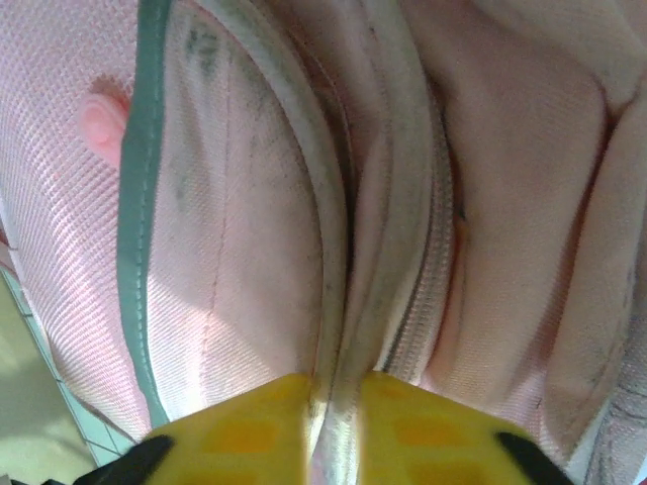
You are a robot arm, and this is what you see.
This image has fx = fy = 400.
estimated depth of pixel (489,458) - 57 mm
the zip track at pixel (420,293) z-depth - 94 mm
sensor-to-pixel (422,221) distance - 87 mm
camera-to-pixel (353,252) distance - 93 mm
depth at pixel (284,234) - 98 mm
